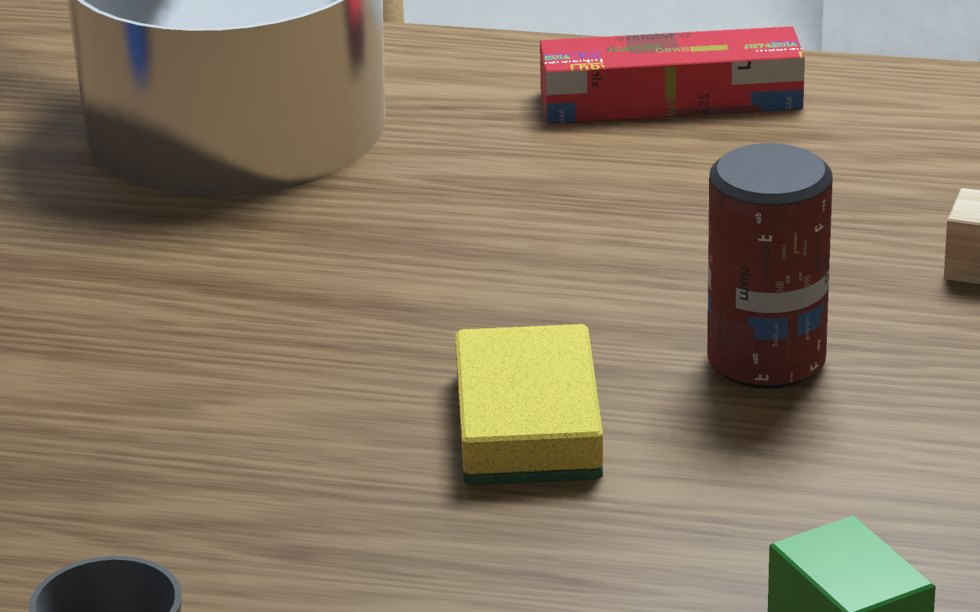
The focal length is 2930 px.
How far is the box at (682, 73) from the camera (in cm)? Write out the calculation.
Actual size ≈ 17.0 cm
Opposite edges: (541, 82), (804, 67)
Apparent size = √((804 − 541)² + (82 − 67)²) = 263 px
Distance = focal length × actual size / apparent size = 2930 × 17.0 / 263 = 189.4 cm
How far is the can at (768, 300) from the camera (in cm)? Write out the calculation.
Actual size ≈ 13.4 cm
Opposite edges: (767, 388), (771, 143)
Apparent size = √((771 − 767)² + (388 − 143)²) = 245 px
Distance = focal length × actual size / apparent size = 2930 × 13.4 / 245 = 160.3 cm
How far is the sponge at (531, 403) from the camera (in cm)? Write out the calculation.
Actual size ≈ 7.4 cm
Opposite edges: (459, 407), (598, 401)
Apparent size = √((598 − 459)² + (407 − 401)²) = 139 px
Distance = focal length × actual size / apparent size = 2930 × 7.4 / 139 = 156.0 cm
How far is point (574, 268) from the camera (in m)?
1.734
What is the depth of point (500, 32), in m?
2.017
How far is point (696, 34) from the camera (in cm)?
191.6
